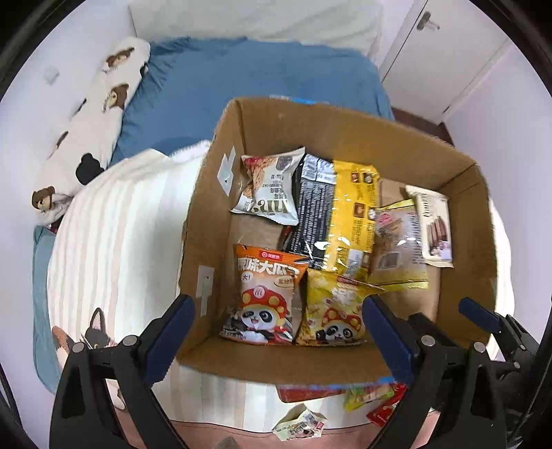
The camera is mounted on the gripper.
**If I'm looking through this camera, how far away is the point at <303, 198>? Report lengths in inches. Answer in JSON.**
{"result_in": 9.2}

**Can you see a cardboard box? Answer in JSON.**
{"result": true}

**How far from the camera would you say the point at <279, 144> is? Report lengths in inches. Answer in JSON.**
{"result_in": 9.7}

